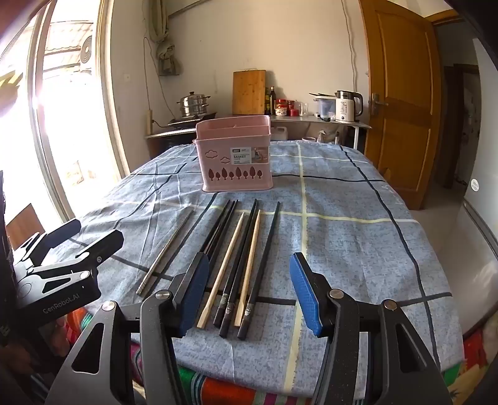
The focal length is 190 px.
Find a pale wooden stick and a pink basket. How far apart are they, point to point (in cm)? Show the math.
Pale wooden stick: at (204, 315), depth ≈ 16.8 cm
Pink basket: at (232, 146), depth ≈ 34.2 cm
Offset in the image plane ≈ 22.3 cm
Depth offset = 34.2 − 16.8 = 17.4 cm
Distance = √(offset in the image plane² + depth offset²) = √(22.3² + 17.4²) = 28.3 cm
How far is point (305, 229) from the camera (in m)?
0.27
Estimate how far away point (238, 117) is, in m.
0.40
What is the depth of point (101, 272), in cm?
21.2
